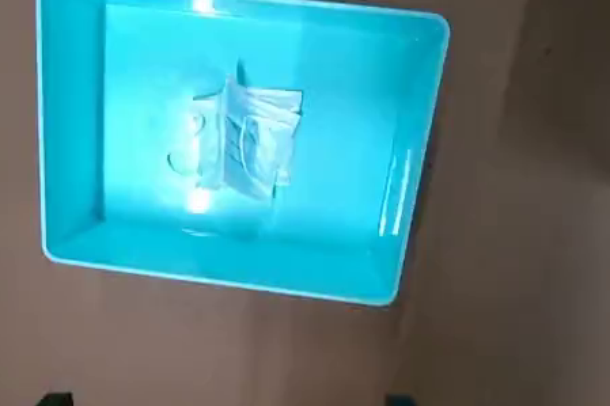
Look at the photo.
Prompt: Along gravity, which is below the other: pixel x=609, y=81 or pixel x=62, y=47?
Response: Pixel x=609, y=81 is lower.

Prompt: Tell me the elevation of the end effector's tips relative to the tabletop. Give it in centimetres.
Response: I'd estimate 38.9 centimeters.

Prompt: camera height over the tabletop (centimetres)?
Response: The camera is at 52.0 centimeters.

